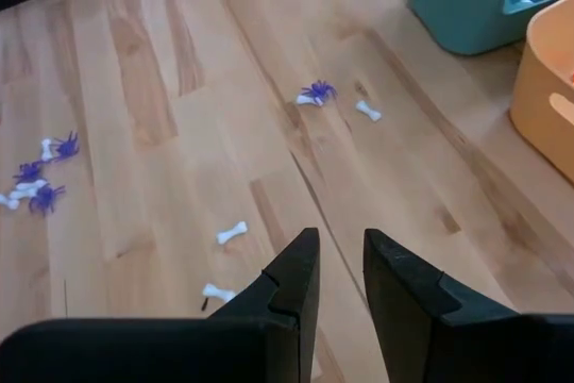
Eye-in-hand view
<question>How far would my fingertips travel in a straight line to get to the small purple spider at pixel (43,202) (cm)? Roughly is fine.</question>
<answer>Around 33 centimeters, I'd say.</answer>
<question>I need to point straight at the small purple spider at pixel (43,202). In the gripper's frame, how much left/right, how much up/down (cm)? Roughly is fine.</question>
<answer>Move the gripper 26 centimeters left and 6 centimeters down.</answer>
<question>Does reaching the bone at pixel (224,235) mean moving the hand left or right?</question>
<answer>The answer is left.</answer>
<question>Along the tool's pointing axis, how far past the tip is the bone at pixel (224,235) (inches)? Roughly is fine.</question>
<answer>Approx. 6 inches.</answer>
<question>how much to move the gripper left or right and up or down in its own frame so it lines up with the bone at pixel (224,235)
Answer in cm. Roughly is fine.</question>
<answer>Aligning the claw with the bone at pixel (224,235) in the gripper's frame takes 8 centimeters left and 7 centimeters down.</answer>
